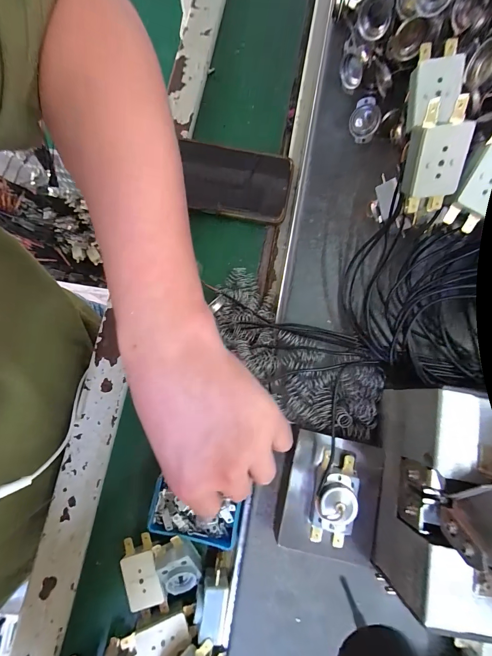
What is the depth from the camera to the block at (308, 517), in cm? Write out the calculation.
Opposite edges: (340, 439), (319, 555)
Physical size across the line of sight ≈ 8.9 cm
Size in the image = √((340 - 319)² + (555 - 439)²) = 118 px
Focal length ≈ 300 px
Depth = focal length · physical size / size in the image = 300 · 8.9 / 118 = 22.6 cm
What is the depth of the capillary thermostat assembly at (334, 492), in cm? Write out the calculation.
Opposite edges: (346, 452), (333, 547)
Physical size across the line of sight ≈ 6.6 cm
Size in the image = √((346 - 333)² + (547 - 452)²) = 96 px
Depth = focal length · physical size / size in the image = 300 · 6.6 / 96 = 20.6 cm
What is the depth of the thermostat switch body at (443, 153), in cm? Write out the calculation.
Opposite edges: (464, 94), (430, 211)
Physical size across the line of sight ≈ 7.5 cm
Size in the image = √((464 - 430)² + (211 - 94)²) = 122 px
Depth = focal length · physical size / size in the image = 300 · 7.5 / 122 = 18.4 cm
